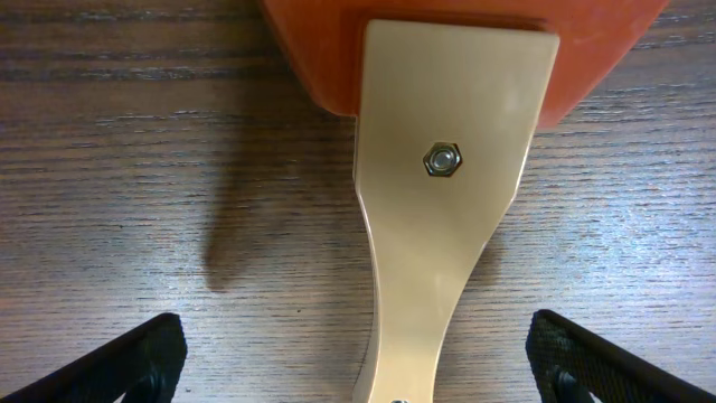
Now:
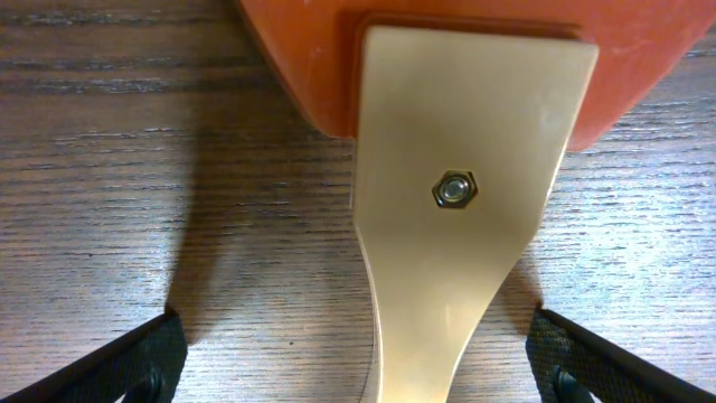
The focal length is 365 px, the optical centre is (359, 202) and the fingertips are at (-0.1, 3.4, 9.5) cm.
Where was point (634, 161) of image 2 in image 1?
[603, 141]
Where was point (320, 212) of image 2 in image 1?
[326, 187]
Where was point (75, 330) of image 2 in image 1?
[104, 298]
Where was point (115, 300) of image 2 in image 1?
[141, 269]
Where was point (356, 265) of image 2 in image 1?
[358, 236]
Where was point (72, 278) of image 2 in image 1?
[103, 248]
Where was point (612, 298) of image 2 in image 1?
[590, 268]
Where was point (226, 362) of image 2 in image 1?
[239, 329]
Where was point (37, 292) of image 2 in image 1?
[72, 261]
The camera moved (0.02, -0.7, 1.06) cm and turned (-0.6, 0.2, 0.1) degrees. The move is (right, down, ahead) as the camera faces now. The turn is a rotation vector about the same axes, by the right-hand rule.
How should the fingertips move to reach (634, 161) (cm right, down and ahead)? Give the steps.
Match in image 1: (603, 141)
Lens distortion: small
With the camera's turn undone = (603, 141) rotated by (0.6, -0.2, -0.1) degrees = (601, 137)
Disparity in x = 601 - 634 = -33 px
Pixels from centre = 601 - 359 = 242 px
Depth = (focal length * move right - pixels from centre * move ahead) / disparity = (365 * 0.02 - 242 * 1.06) / (-33) = (7.3 - 256.52) / (-33) = -249.22 / (-33) = 7.6 cm
Right of the camera = (x - centre x) * depth / focal length = (634 - 359) * 7.6 / 365 = 5.7 cm
Down from the camera = (y - centre y) * depth / focal length = (161 - 202) * 7.6 / 365 = -0.9 cm
From the fingertips = (right, down, depth) - fingertips = (5.7, -0.9, 7.6) - (-0.1, 3.4, 9.5) = (5.8, -4.3, -1.9) cm
Between the fingers? no
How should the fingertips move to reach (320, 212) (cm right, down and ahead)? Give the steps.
Match in image 1: (326, 187)
Lens distortion: small
With the camera's turn undone = (326, 187) rotated by (0.6, -0.2, -0.1) degrees = (325, 183)
Disparity in y = 183 - 212 = -29 px
Pixels from centre = 183 - 202 = -19 px
Depth = (focal length * move down - pixels from centre * move ahead) / disparity = (365 * (-0.7) - (-19) * 1.06) / (-29) = (-255.5 - (-20.14)) / (-29) = -235.36 / (-29) = 8.1 cm
Right of the camera = (x - centre x) * depth / focal length = (320 - 359) * 8.1 / 365 = -0.9 cm
Down from the camera = (y - centre y) * depth / focal length = (212 - 202) * 8.1 / 365 = 0.2 cm
From the fingertips = (right, down, depth) - fingertips = (-0.9, 0.2, 8.1) - (-0.1, 3.4, 9.5) = (-0.8, -3.2, -1.4) cm
Between the fingers? no
